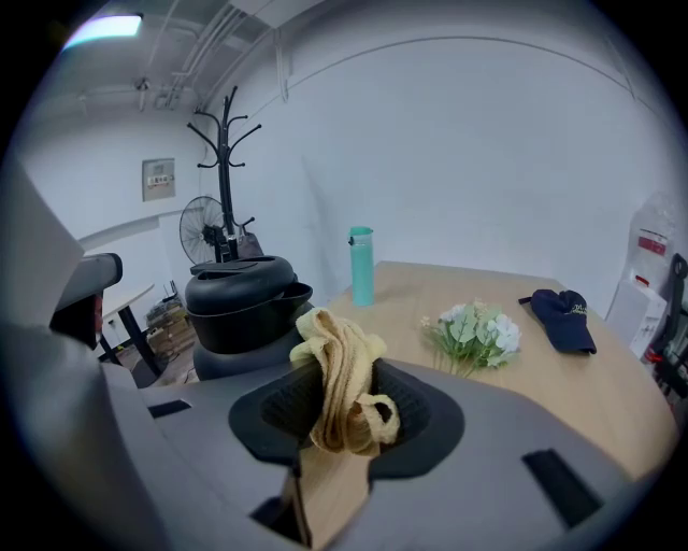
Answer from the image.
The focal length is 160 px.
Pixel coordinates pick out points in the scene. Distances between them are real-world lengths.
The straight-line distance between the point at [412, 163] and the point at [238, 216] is 1762 mm.
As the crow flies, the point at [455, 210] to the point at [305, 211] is 974 mm.
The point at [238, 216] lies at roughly 1562 mm from the camera.
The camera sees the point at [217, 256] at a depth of 682 mm.
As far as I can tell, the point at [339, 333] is 100 mm from the camera.
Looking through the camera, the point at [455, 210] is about 723 mm away.
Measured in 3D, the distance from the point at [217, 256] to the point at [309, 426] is 881 mm.
